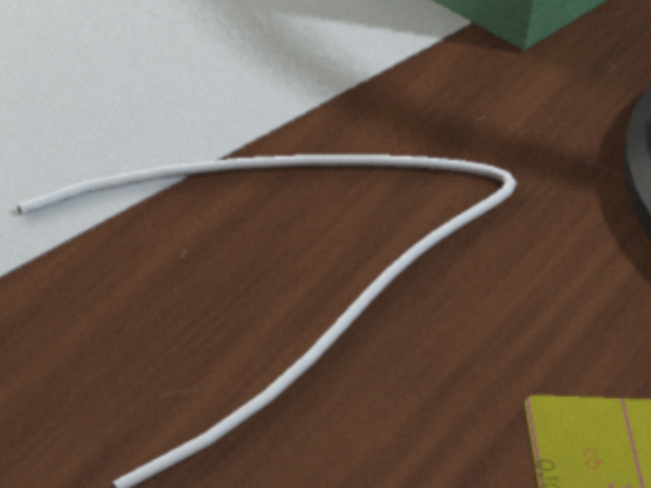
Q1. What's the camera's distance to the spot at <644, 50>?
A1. 0.604 m

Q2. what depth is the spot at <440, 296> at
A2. 0.498 m

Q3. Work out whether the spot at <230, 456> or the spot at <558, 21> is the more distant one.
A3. the spot at <558, 21>

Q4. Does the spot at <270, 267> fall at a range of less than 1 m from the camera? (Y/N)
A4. Y

